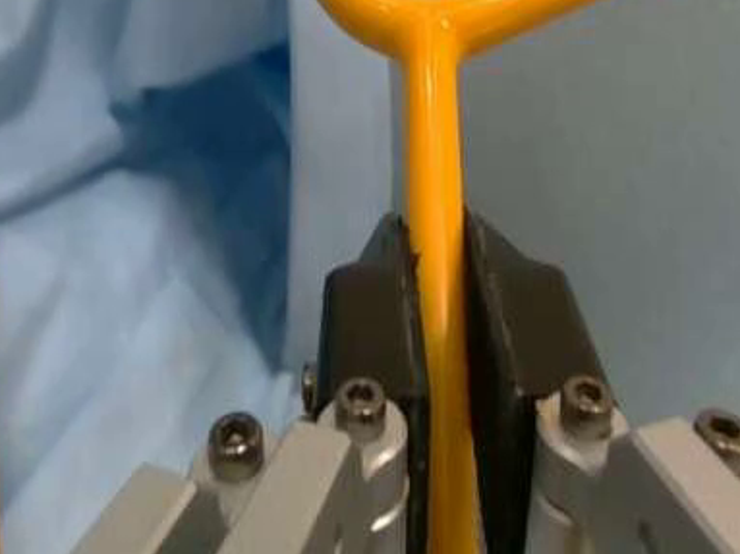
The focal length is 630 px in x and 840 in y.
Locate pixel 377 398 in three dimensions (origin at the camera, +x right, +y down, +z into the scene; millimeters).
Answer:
(1, 13, 88)

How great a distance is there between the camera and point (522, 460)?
9.4 centimetres

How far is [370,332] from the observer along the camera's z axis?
0.102 metres

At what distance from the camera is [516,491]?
9.5 centimetres

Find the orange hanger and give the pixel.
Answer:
(429, 143)

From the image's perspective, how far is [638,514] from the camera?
7.6cm

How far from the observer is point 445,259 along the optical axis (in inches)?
4.82

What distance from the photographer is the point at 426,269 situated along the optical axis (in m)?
0.122

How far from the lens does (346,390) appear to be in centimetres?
9.0

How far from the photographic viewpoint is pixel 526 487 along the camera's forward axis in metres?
0.095

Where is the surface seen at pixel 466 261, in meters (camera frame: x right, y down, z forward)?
(0.019, -0.002, 0.123)
